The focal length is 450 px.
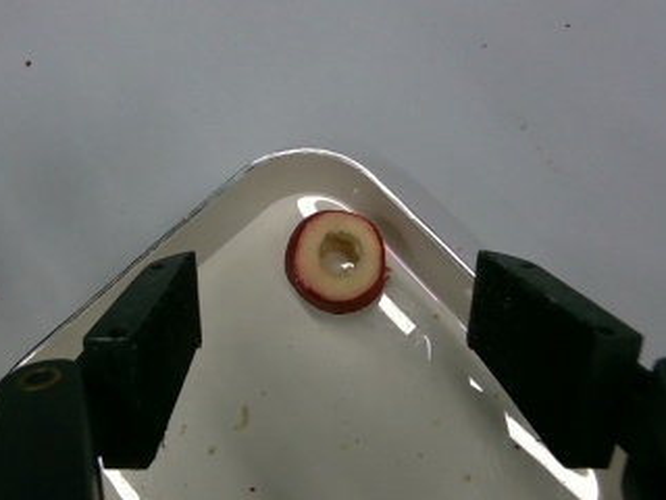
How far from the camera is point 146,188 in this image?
0.17 metres

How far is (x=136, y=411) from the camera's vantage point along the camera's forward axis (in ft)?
0.22

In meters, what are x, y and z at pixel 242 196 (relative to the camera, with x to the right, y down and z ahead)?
(-0.031, -0.018, 0.154)

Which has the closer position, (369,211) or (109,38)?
(369,211)

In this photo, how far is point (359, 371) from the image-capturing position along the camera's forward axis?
0.455 feet

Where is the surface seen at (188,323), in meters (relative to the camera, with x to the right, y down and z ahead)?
(-0.031, 0.016, 0.094)

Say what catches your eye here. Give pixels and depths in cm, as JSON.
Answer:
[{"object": "tray", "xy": [436, 313], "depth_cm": 14.1}, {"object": "fruit slice", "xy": [334, 259], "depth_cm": 13.5}]

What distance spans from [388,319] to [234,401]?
5.5 cm

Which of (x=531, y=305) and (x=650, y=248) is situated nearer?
(x=531, y=305)

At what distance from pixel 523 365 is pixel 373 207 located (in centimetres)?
6.9

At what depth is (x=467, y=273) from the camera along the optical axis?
119mm

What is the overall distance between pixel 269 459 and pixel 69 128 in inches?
5.93

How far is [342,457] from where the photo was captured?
0.13 meters

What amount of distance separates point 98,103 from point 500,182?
0.519 feet

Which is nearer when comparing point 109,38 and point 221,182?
point 221,182

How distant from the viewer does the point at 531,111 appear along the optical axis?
0.516 ft

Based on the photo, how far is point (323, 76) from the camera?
0.17 meters

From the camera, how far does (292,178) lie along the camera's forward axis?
0.15 m
